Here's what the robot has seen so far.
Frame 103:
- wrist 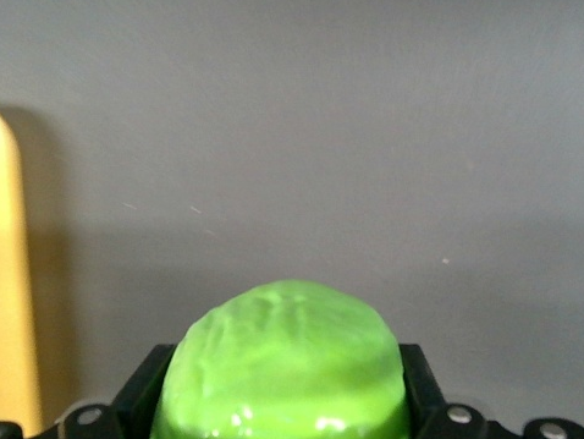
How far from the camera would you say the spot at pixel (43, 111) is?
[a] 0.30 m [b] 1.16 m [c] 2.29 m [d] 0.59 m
[a]
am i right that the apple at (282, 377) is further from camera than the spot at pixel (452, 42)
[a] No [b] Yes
[a]
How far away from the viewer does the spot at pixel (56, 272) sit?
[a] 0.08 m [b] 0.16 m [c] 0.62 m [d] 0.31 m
[d]
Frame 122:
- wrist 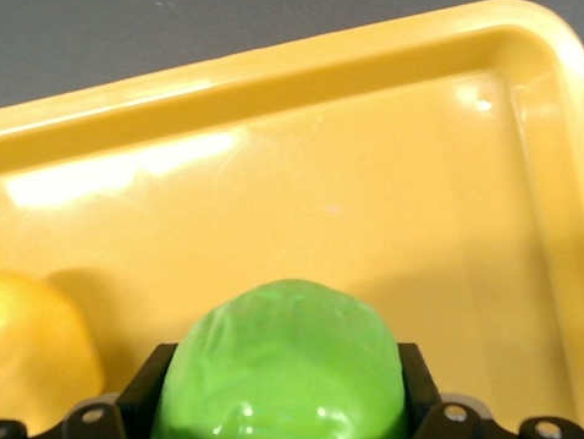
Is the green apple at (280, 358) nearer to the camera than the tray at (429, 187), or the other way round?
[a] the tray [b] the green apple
[b]
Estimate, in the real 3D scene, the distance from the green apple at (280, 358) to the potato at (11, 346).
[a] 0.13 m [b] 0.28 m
[a]
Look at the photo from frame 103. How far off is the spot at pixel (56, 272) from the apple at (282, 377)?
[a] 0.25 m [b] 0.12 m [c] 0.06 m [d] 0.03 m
[a]
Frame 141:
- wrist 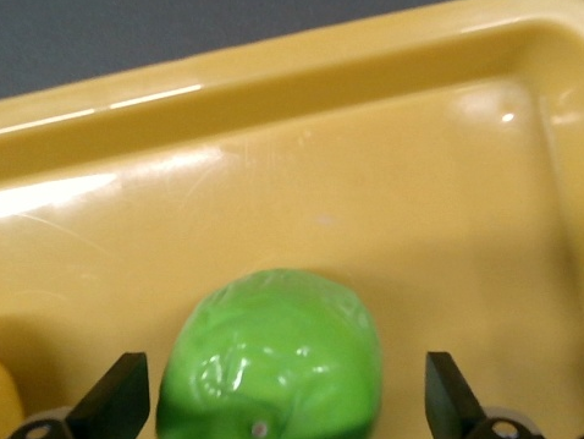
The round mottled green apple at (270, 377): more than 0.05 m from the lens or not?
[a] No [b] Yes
[b]
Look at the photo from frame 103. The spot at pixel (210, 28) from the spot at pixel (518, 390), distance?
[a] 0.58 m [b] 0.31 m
[b]
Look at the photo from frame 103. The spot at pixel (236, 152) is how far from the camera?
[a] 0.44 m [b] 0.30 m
[b]
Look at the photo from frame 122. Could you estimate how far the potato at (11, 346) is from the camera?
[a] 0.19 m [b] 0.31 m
[a]
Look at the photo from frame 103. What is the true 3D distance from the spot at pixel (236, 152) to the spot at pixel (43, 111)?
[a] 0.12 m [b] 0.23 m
[a]
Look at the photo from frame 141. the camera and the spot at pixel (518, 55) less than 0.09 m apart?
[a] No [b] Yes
[a]
